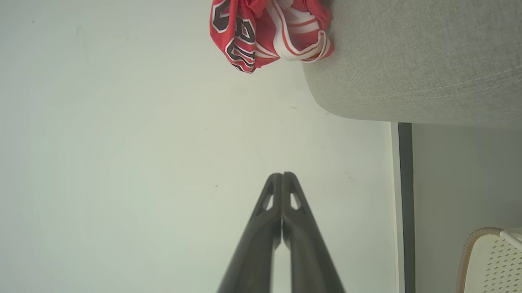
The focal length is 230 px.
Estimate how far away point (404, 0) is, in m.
0.174
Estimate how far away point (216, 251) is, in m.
0.709
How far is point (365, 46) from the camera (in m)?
0.238
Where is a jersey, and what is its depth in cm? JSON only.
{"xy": [270, 17], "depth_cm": 25.9}
